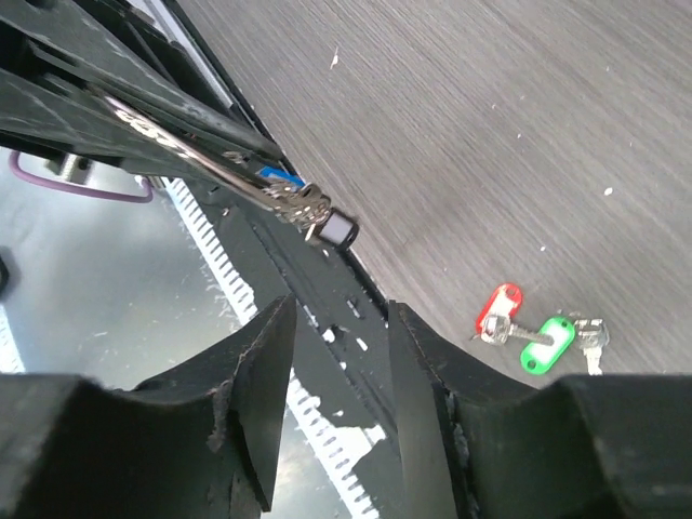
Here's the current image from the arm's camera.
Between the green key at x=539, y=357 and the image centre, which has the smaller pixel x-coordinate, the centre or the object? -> The centre.
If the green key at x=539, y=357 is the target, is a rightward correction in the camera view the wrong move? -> No.
